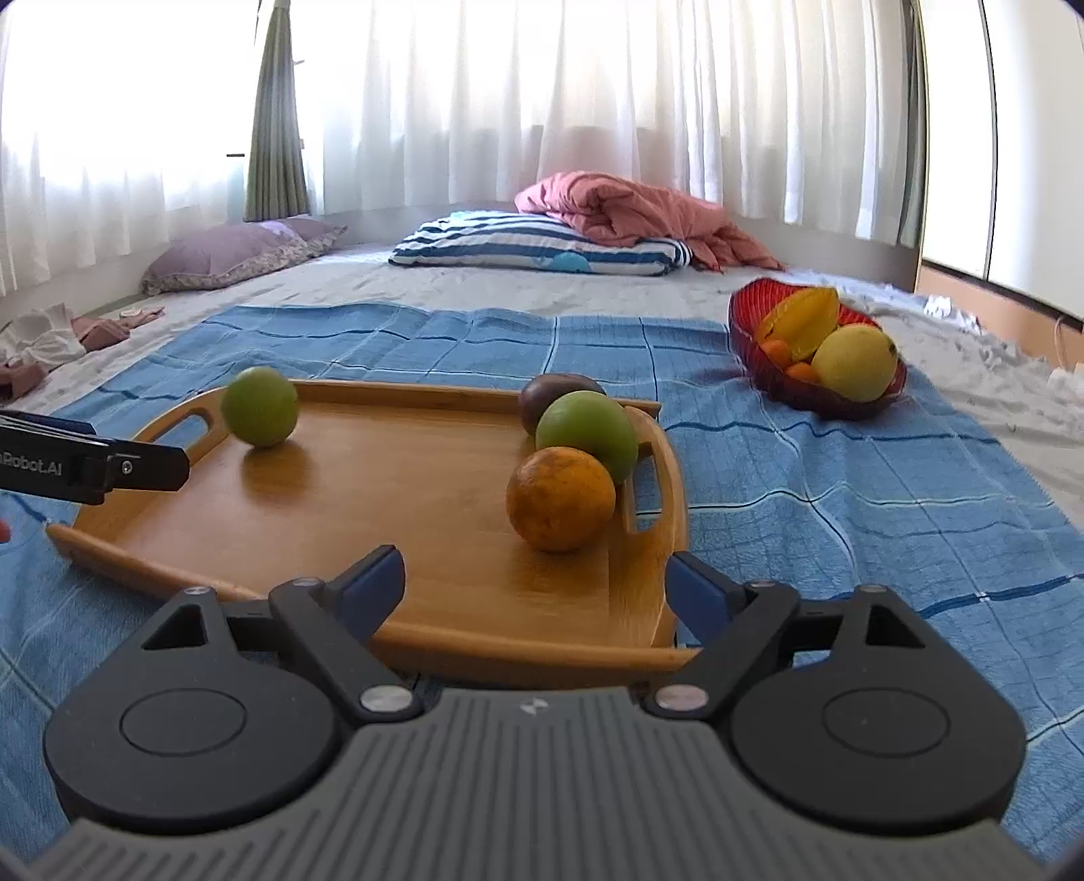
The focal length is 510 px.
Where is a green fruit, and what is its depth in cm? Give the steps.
Location: (593, 423)
Edge pixels: (545, 410), (637, 451)
Apparent span = sqrt((637 - 545)**2 + (451 - 410)**2) = 101 px
Real span ~ 5.9 cm
Depth = focal length * real span / apparent span = 510 * 5.9 / 101 = 29.8 cm
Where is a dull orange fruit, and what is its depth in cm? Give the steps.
Location: (562, 497)
Edge pixels: (522, 537), (598, 461)
Apparent span = sqrt((598 - 522)**2 + (537 - 461)**2) = 107 px
Real span ~ 5.3 cm
Depth = focal length * real span / apparent span = 510 * 5.3 / 107 = 25.3 cm
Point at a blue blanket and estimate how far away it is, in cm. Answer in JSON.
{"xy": [912, 500], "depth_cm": 29.9}
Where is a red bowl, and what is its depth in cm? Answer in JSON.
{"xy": [758, 298], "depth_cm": 54.4}
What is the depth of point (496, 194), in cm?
157.1
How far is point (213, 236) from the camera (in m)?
1.172
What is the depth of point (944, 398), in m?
0.463
